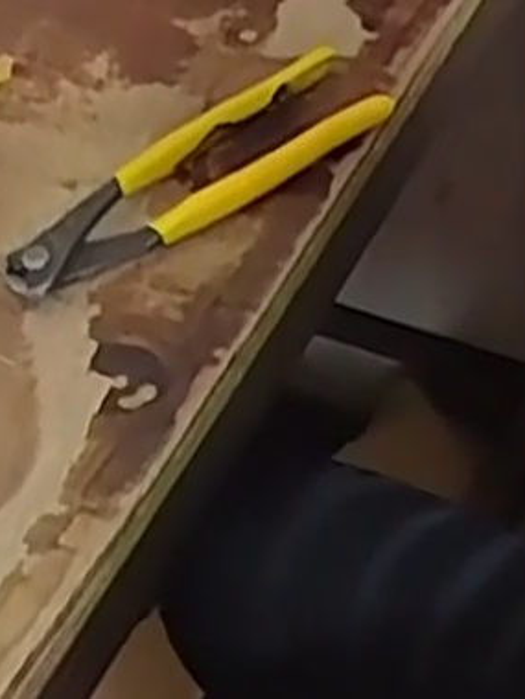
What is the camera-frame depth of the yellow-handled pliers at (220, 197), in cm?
50.2
